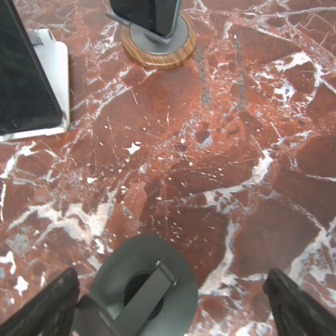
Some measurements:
- Give the sideways, vertical and forward/back distances from the fingertips to the round wooden stand at (158,47).
- 0.4 inches to the left, 4.2 inches up and 7.7 inches forward.
